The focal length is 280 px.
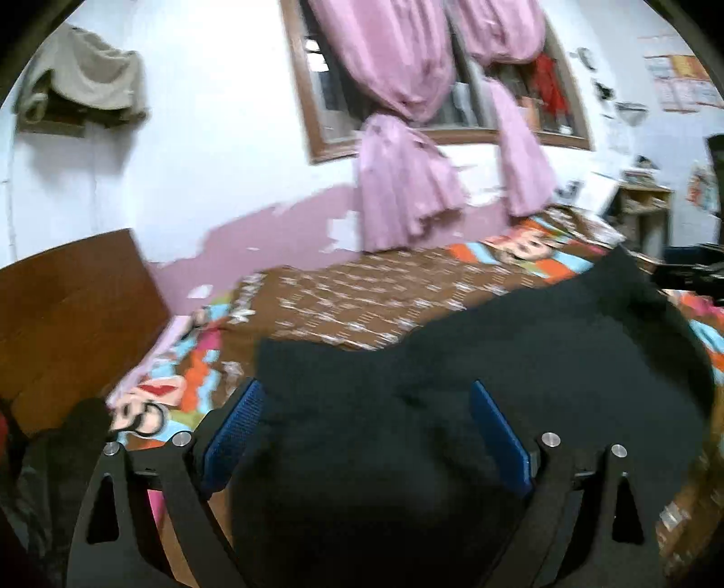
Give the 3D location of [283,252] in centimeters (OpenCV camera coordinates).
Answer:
(-33.9, -22.3, 111.6)

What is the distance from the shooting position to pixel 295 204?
1059 millimetres

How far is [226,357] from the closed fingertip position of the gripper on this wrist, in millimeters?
591

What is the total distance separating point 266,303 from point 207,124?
0.864 meters

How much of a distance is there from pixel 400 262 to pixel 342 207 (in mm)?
353

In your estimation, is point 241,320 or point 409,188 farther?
point 409,188

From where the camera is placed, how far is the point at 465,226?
1.205m

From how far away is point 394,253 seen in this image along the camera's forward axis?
3.491ft

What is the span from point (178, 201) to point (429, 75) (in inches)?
48.46

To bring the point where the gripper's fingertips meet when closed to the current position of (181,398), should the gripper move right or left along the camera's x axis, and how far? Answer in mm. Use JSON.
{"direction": "left", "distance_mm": 400}

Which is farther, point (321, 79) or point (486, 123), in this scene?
point (486, 123)

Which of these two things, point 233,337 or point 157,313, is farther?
point 157,313

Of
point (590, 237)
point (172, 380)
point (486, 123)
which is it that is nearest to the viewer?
point (172, 380)

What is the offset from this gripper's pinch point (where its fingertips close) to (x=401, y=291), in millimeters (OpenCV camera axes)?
(98, -71, 590)

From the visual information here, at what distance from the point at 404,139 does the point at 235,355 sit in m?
0.999

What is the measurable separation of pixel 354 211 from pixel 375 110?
488 millimetres

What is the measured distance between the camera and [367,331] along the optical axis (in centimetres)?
51.8

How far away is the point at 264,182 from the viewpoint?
1002 millimetres

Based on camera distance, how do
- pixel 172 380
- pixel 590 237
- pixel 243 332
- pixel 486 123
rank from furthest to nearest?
pixel 486 123, pixel 590 237, pixel 243 332, pixel 172 380

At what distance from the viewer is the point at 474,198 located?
1.164m

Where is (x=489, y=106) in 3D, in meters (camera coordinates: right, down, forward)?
(0.628, -0.996, 1.017)

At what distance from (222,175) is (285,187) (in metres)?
0.283

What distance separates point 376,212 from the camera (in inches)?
42.25

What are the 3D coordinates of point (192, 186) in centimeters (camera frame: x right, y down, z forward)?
(-73.0, -50.7, 93.3)

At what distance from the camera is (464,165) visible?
3.611ft

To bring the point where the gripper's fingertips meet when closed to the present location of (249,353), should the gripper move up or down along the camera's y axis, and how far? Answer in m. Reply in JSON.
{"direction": "down", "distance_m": 0.073}

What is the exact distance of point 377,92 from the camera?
0.885m
